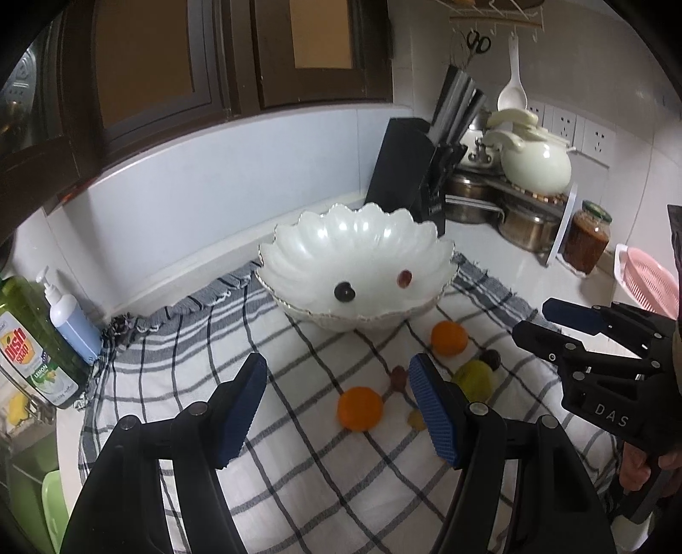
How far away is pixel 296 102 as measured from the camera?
41.5 centimetres

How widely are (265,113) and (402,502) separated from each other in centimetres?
59.3

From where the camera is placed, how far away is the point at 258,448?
0.22m

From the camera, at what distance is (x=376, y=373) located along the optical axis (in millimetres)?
286

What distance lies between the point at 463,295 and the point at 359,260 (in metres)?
0.18

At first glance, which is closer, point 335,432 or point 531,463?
point 531,463

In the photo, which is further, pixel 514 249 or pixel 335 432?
pixel 514 249

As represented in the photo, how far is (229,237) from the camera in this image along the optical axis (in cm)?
43.0

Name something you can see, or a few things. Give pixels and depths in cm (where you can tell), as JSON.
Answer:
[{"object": "dark grape", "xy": [344, 292], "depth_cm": 35.4}, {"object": "green fruit", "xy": [473, 377], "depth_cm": 22.5}, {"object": "red grape", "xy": [405, 278], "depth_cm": 37.9}, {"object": "pink basket", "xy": [648, 281]}, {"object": "checked cloth", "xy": [299, 469], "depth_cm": 20.7}, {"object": "pump bottle", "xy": [70, 324]}]

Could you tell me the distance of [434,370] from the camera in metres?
0.10

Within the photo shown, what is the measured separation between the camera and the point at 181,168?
0.31 meters

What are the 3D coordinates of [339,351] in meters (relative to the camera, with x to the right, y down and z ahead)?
(0.001, 0.075, 0.313)

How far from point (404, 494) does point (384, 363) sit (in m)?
0.15

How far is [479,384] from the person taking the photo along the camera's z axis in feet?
0.72

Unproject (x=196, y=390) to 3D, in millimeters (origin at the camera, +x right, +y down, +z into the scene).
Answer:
(-175, 125, 273)

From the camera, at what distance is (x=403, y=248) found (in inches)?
16.94

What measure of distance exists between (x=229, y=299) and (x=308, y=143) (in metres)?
0.31

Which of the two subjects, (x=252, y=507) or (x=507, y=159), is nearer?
(x=252, y=507)
